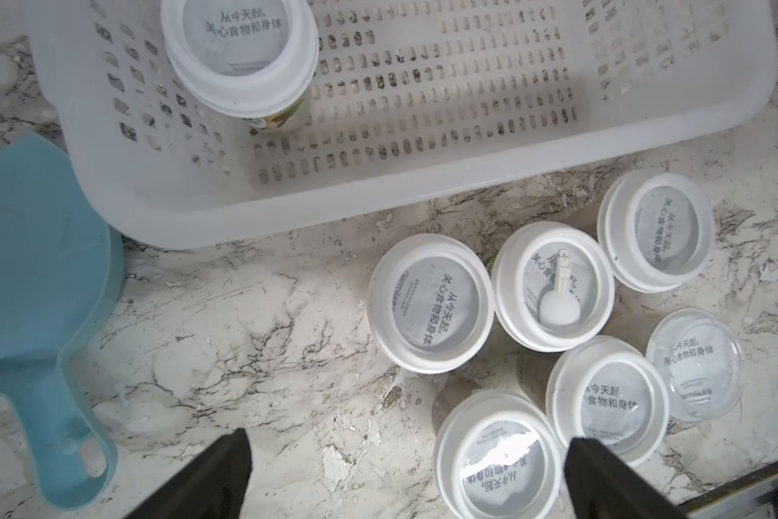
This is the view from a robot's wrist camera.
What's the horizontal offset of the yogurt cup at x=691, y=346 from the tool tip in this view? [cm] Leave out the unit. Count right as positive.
18.6
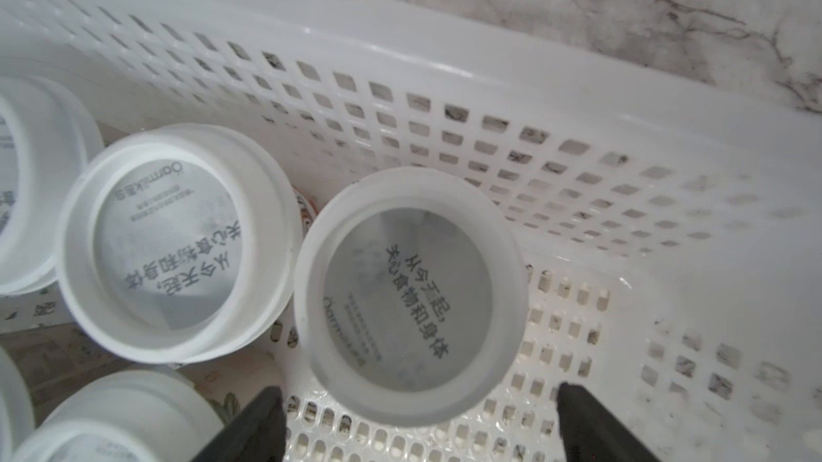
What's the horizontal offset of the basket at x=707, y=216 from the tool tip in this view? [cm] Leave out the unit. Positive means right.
8.5
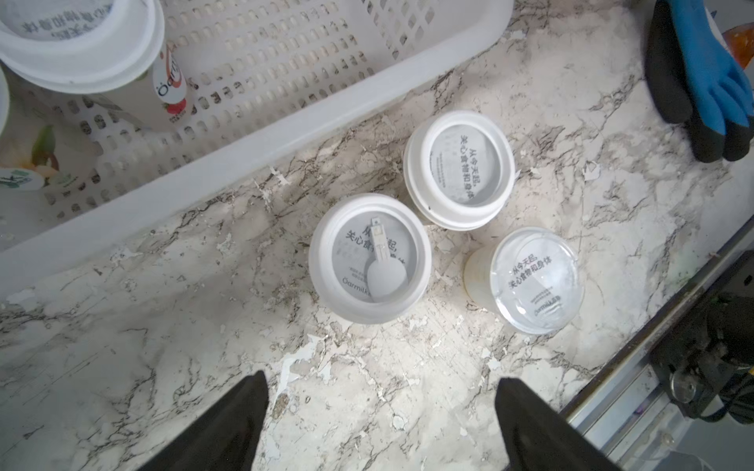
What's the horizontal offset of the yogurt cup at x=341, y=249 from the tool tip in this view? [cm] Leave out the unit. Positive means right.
-2.1
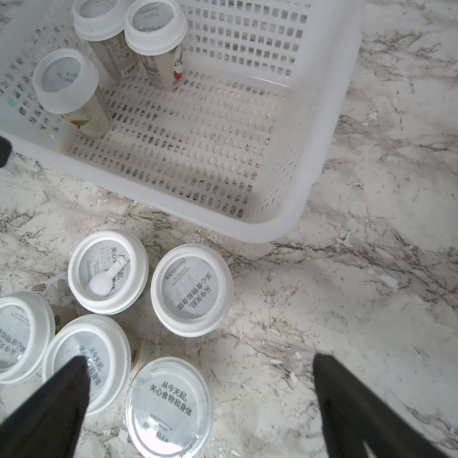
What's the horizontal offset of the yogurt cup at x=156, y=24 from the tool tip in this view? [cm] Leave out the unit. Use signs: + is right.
-4.7
